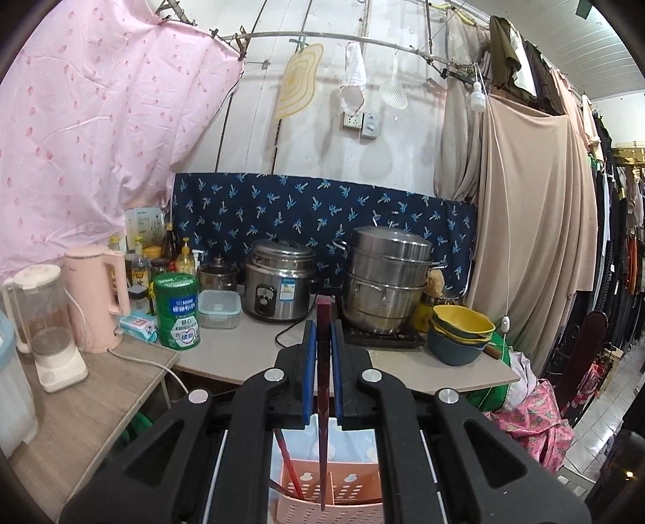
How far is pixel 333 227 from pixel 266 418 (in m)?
1.00

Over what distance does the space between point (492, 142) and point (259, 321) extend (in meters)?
1.25

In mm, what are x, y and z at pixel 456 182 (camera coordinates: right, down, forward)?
(645, -382, 1034)

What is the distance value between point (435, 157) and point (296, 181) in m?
0.73

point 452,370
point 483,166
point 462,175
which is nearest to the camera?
point 452,370

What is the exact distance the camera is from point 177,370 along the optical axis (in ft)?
1.64

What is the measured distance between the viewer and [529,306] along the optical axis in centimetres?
93.9

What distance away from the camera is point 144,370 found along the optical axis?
401 mm

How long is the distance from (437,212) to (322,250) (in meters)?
0.56

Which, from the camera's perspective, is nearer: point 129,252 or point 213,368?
point 213,368

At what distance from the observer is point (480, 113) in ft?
2.85

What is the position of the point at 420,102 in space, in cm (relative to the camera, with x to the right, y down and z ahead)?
(51.6, -84.2, 104.4)

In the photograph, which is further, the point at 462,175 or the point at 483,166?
the point at 462,175

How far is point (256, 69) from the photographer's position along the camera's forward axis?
0.96 meters

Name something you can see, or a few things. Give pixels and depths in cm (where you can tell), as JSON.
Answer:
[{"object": "steel steamer pot", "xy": [385, 278], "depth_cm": 70.9}, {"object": "pink perforated utensil basket", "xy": [354, 498]}, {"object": "counter", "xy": [242, 347], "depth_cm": 64.4}, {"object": "rice cooker", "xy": [278, 282], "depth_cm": 77.9}, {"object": "green tin", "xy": [177, 310], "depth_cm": 52.9}, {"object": "dark red chopstick", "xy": [323, 403]}]

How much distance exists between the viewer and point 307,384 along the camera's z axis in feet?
0.25

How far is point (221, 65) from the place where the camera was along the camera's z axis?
805 mm

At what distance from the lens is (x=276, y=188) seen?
3.261 feet
